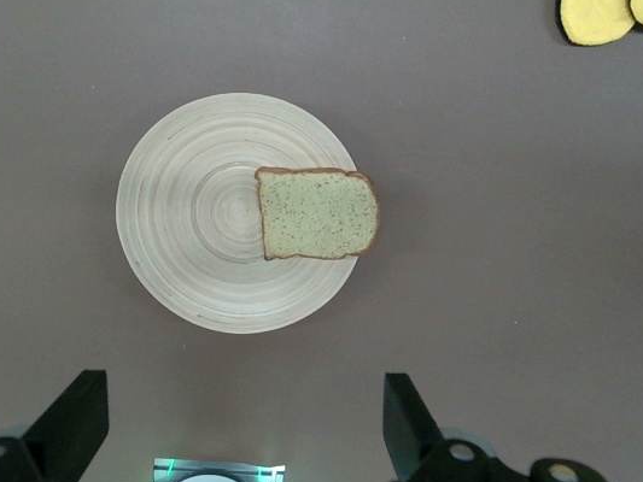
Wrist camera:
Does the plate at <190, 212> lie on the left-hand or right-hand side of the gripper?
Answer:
left
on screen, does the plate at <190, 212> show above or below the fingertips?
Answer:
above
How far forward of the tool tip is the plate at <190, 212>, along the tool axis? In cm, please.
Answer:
42.3
